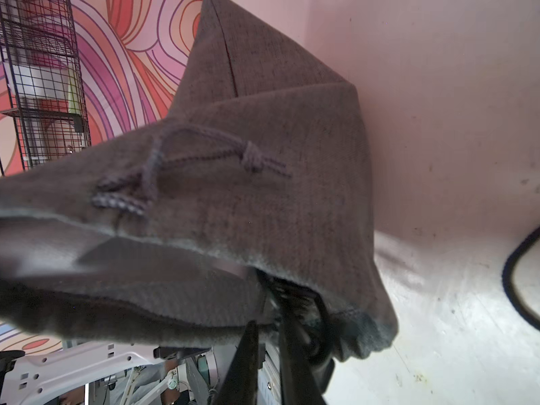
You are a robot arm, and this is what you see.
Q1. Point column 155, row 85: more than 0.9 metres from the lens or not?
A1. No

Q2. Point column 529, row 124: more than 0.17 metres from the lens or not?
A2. No

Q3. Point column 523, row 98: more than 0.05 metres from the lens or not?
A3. Yes

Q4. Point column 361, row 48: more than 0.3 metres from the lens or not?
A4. No

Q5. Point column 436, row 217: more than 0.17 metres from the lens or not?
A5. No

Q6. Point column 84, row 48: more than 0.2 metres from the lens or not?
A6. Yes

